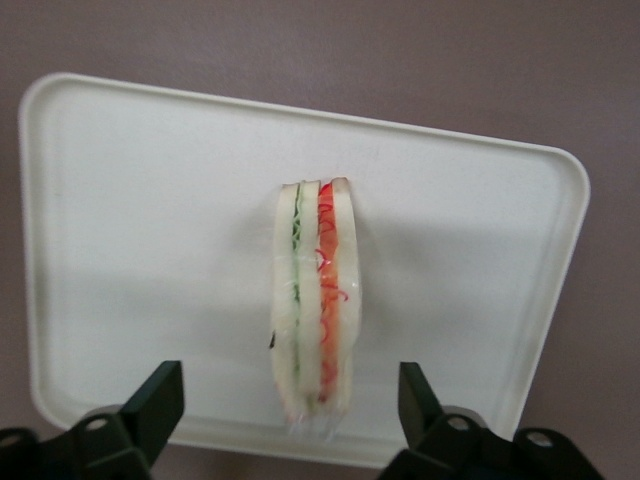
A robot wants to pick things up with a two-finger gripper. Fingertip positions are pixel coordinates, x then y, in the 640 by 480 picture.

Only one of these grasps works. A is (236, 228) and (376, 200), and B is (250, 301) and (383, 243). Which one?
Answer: B

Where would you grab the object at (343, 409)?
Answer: [[258, 299], [373, 300]]

